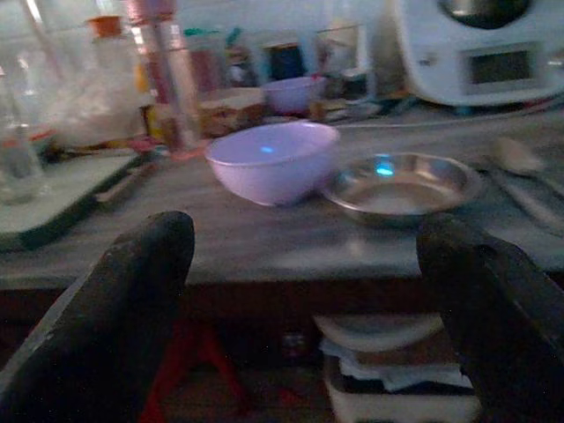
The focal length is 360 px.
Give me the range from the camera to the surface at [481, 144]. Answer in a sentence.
That's 43.0 cm.
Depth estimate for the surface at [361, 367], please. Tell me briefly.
Approximately 73.6 cm.
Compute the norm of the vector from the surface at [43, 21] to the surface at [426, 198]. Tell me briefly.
Roughly 95.9 cm in a straight line.
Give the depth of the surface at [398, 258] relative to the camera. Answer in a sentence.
It's 28.8 cm away.
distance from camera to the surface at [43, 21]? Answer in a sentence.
Its depth is about 83.6 cm.
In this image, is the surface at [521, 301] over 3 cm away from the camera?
Yes
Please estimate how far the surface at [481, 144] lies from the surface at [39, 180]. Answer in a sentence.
That's roughly 57.4 cm.
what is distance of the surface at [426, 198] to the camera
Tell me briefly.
About 33.4 cm from the camera.
